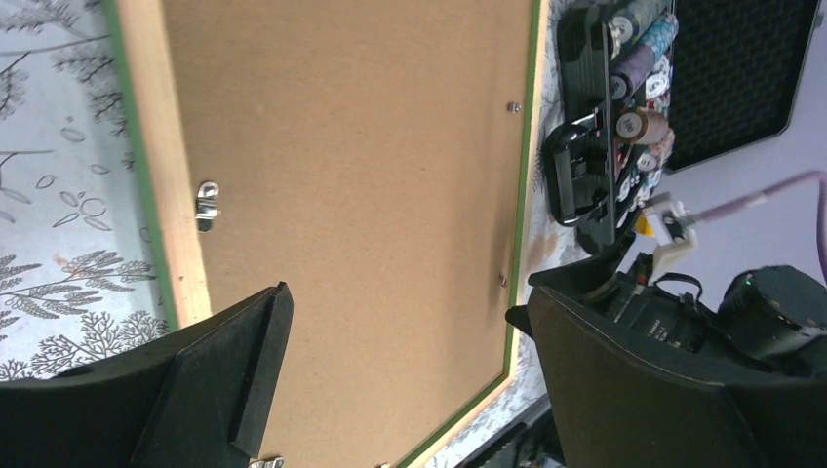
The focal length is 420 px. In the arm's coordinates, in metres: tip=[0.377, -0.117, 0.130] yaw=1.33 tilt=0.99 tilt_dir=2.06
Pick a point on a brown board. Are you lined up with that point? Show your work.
Brown board: pixel (354, 132)
Spot straight below the gripper: (255, 236)
Gap right in the picture: about 0.067 m
Gap up in the picture: about 0.051 m
Picture right, in the arm's axes = (cos(yaw), sin(yaw)) = (cos(1.33), sin(1.33)) = (0.238, 0.971)
Picture up, in the arm's axes = (-sin(yaw), cos(yaw)) = (-0.971, 0.238)
Move = gap right * picture right + gap up * picture up = 0.067 * (0.238, 0.971) + 0.051 * (-0.971, 0.238) = (-0.034, 0.077) m
Target = tip + move = (0.377, -0.117) + (-0.034, 0.077) = (0.343, -0.040) m
Length of the move = sqrt((-0.034)^2 + 0.077^2) = 0.084 m
Lined up (within 0.02 m)? 0.084 >= 0.02, so no
